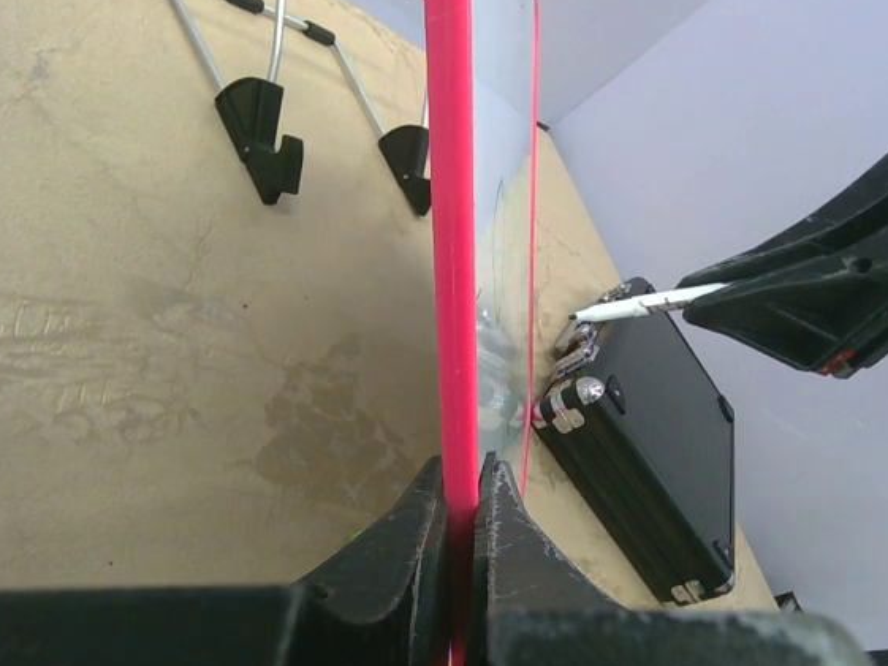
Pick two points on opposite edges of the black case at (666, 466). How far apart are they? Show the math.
Actual size ≈ 23.9 cm
Opposite edges: (570, 327), (734, 565)
Size in the image = √((734 − 570)² + (565 − 327)²) = 289 px
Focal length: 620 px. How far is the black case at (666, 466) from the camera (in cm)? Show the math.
Distance = focal length × actual size / size in the image = 620 × 23.9 / 289 = 51.3 cm
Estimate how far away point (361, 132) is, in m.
0.476
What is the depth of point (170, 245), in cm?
28.8
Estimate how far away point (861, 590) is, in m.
0.721
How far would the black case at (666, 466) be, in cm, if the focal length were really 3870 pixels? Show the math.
Distance = focal length × actual size / size in the image = 3870 × 23.9 / 289 = 320.0 cm
